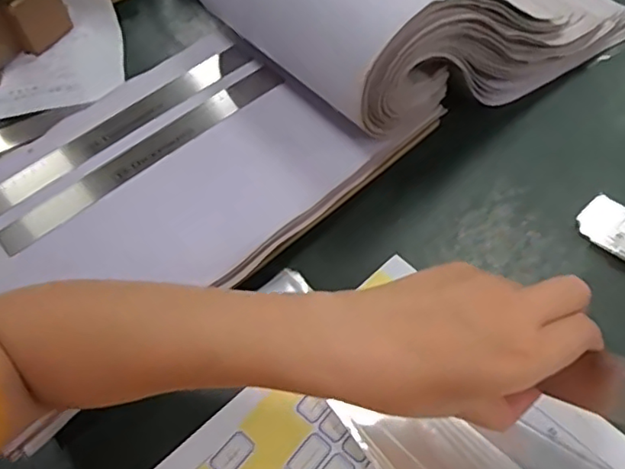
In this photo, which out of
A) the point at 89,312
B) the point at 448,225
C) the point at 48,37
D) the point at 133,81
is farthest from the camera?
the point at 48,37

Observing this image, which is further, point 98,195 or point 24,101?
point 24,101

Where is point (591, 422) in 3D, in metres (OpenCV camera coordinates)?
(0.201, 0.136, 0.414)

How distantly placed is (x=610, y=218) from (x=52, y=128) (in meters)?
0.520

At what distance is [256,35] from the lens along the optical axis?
0.565 meters

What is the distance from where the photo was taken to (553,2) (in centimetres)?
61.1

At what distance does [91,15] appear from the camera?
715mm

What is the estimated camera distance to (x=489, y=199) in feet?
1.631

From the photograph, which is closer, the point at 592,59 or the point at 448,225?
the point at 448,225

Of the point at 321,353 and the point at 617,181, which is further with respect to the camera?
the point at 617,181

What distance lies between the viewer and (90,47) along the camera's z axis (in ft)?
2.239

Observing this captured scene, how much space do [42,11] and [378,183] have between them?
43.6 cm

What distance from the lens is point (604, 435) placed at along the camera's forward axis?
0.409m

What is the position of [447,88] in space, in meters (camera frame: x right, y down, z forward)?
(0.124, -0.134, 0.533)

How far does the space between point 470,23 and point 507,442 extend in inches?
12.51

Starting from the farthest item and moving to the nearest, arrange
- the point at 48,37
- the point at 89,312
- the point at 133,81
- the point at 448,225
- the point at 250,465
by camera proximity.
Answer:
the point at 48,37 → the point at 133,81 → the point at 448,225 → the point at 250,465 → the point at 89,312

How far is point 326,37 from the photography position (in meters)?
0.583

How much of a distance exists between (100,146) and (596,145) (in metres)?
0.456

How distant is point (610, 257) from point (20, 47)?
0.660m

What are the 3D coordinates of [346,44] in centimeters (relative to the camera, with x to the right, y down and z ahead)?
(3.5, -19.2, 59.0)

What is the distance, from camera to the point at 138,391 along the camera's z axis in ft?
1.052

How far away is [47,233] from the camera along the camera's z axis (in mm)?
511

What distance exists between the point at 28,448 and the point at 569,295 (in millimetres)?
374
